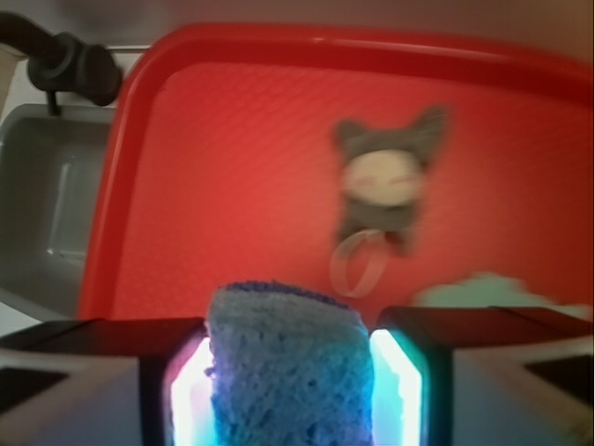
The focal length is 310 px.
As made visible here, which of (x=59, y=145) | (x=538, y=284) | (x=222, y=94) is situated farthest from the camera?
(x=59, y=145)

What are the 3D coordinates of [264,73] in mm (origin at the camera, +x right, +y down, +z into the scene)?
(-13, -114, 224)

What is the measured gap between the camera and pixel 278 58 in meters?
0.219

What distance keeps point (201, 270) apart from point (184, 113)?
12.3 cm

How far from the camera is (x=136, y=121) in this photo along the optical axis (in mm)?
246

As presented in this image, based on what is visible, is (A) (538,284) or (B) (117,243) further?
(B) (117,243)

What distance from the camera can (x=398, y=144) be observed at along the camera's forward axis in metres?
0.164

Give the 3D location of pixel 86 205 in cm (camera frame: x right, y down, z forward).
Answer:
(-19.8, -2.2, 30.1)

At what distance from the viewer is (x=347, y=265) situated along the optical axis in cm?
20.4

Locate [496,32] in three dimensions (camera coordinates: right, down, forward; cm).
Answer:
(13.4, -12.2, 17.4)

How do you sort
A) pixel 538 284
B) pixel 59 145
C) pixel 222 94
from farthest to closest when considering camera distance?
pixel 59 145 → pixel 222 94 → pixel 538 284

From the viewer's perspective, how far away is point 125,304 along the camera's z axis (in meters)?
0.242

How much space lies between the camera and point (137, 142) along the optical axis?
246mm

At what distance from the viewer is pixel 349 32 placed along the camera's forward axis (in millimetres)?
201

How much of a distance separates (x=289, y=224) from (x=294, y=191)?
2.3 cm

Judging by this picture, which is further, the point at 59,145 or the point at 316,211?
the point at 59,145

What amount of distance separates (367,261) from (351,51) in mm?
142

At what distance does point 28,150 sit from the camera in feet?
1.035

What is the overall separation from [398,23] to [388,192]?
0.394 ft

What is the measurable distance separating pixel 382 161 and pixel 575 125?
14.2 centimetres

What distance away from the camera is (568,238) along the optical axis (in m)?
0.177

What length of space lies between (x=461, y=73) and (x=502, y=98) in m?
0.031
